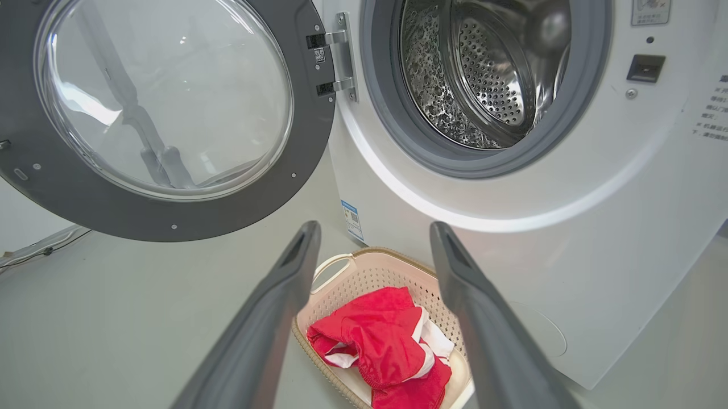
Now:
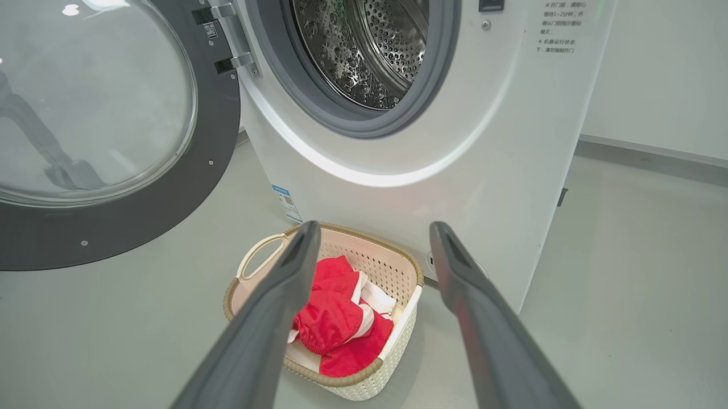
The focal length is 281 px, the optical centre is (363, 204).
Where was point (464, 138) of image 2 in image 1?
[576, 200]
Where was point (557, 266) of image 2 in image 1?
[637, 342]
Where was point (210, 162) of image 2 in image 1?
[293, 175]
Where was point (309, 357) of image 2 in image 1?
[360, 387]
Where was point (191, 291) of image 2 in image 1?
[249, 289]
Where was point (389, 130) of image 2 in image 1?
[486, 175]
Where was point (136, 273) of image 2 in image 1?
[201, 260]
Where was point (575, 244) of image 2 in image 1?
[659, 320]
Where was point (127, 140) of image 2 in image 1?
[231, 148]
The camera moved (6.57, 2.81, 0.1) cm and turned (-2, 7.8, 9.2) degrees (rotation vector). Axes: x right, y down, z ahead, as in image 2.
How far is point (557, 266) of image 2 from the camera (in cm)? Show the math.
In image 1: (637, 342)
Lens distortion: too large to triangulate
Estimated depth ~ 53.1 cm
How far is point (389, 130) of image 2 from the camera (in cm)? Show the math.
In image 1: (486, 175)
Lens distortion: small
Corrected for the turn = (486, 175) rotated by (2, -7.8, -9.2) degrees = (437, 151)
Disparity in x = 437 - 389 = 48 px
Pixels from centre = 437 - 363 = 74 px
Depth = (focal length * move right - pixels from centre * move ahead) / disparity = (281 * 6.57 - 74 * 0.1) / 48 = (1846.17 - 7.4) / 48 = 1838.77 / 48 = 38.3 cm
